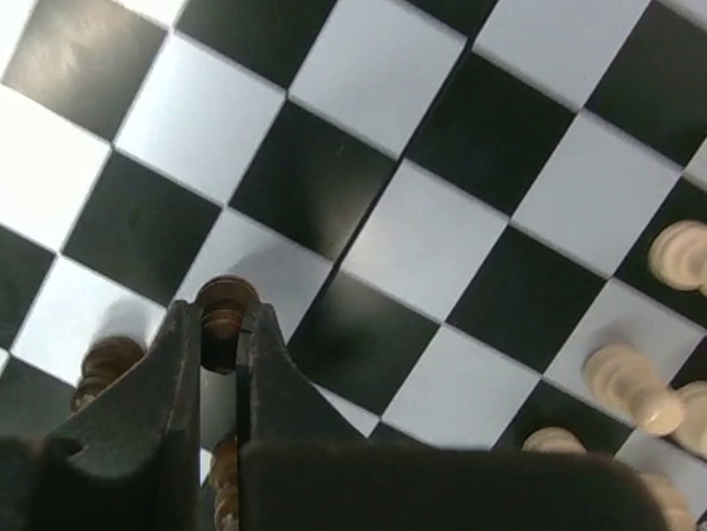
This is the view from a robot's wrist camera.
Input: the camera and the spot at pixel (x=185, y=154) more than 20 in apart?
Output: No.
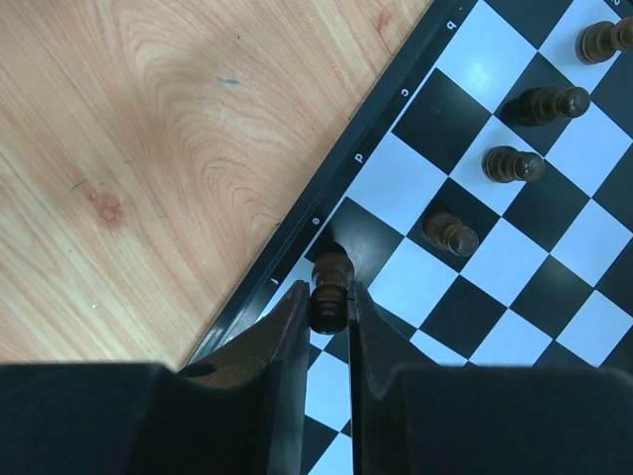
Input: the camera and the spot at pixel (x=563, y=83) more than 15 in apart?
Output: No.
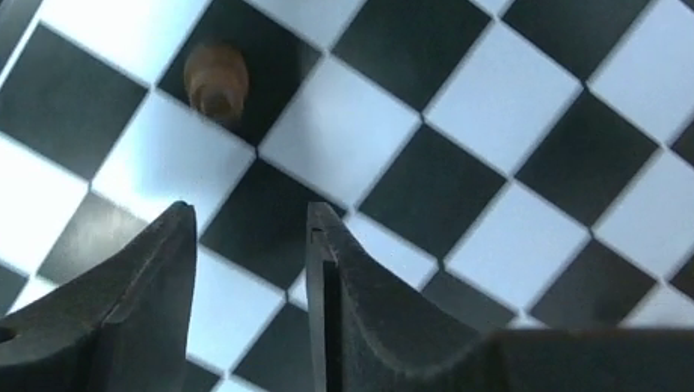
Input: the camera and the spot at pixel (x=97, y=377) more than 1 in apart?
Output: Yes.
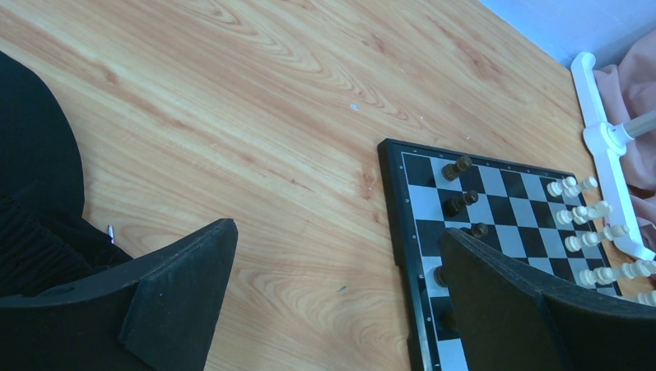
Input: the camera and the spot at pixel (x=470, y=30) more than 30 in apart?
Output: No.
